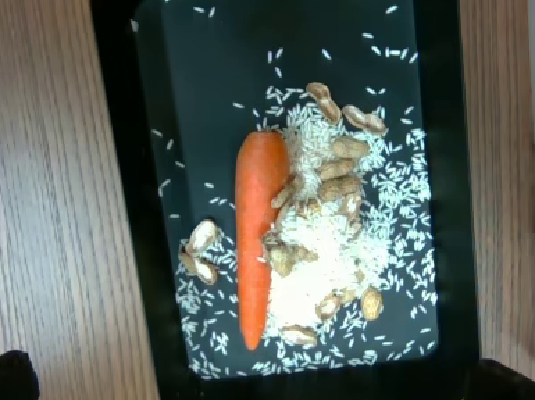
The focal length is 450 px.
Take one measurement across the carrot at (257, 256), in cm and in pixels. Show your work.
True size ≈ 13.7 cm
Opposite edges: (252, 349), (264, 133)
Apparent size = sqrt((264 - 252)^2 + (349 - 133)^2) = 216 px
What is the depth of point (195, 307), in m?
0.298
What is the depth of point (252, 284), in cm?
27.5
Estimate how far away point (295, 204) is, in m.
0.260
